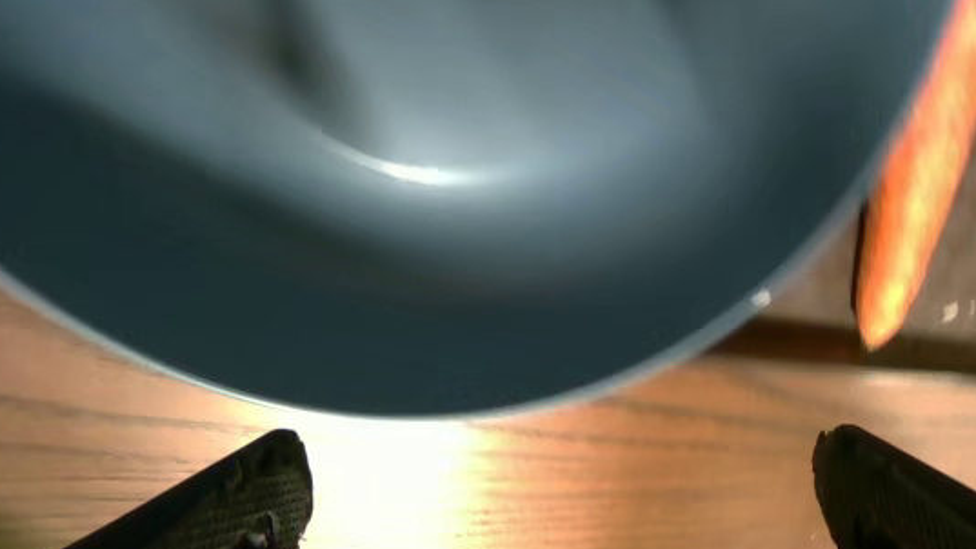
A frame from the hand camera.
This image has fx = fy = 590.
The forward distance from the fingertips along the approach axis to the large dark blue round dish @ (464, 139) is eight centimetres.
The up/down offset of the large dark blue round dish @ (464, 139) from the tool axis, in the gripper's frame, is three centimetres up.
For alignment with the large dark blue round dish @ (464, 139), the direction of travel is left.
